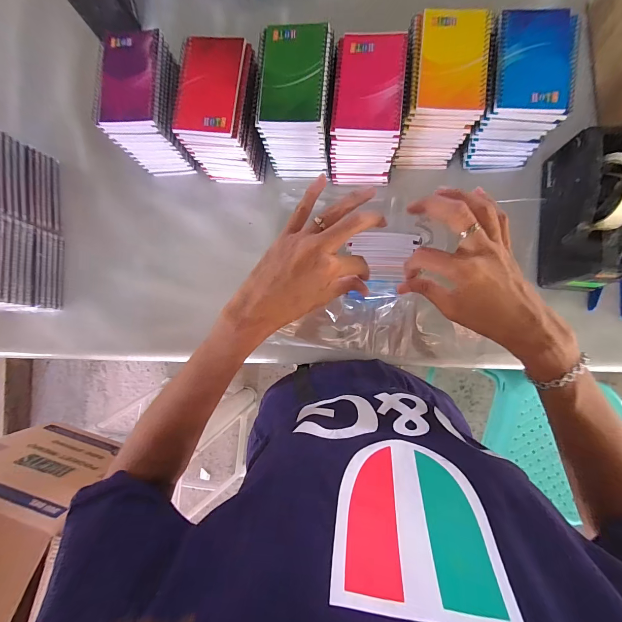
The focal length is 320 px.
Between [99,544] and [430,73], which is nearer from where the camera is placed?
[99,544]

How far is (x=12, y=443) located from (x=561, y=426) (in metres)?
0.918

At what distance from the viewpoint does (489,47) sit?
38.6 cm

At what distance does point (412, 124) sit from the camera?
0.418m

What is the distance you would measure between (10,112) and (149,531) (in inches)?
27.76

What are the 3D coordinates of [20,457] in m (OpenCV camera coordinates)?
(-0.560, 0.283, 0.609)

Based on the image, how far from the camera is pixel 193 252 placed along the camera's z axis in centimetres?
53.9

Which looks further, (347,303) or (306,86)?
(347,303)

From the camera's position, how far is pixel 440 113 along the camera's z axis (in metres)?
0.395

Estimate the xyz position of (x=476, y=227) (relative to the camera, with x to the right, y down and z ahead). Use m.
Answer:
(0.136, -0.069, 0.260)

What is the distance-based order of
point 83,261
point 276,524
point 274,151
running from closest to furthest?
point 276,524 < point 274,151 < point 83,261

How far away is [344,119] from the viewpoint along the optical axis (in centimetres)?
39.7

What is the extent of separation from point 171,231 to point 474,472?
0.535m

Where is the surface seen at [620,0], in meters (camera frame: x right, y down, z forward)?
(0.415, -0.417, 0.424)

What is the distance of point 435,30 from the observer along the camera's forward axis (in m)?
0.390

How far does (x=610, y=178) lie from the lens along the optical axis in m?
0.399

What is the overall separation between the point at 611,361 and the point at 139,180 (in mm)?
818

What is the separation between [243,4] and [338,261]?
56.5 cm

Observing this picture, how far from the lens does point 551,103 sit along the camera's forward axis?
1.254 ft

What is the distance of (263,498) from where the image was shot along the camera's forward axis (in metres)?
0.226

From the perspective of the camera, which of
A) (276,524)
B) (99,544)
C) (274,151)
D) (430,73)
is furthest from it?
(274,151)

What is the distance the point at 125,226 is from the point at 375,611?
1.950 feet

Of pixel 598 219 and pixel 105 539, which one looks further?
pixel 598 219
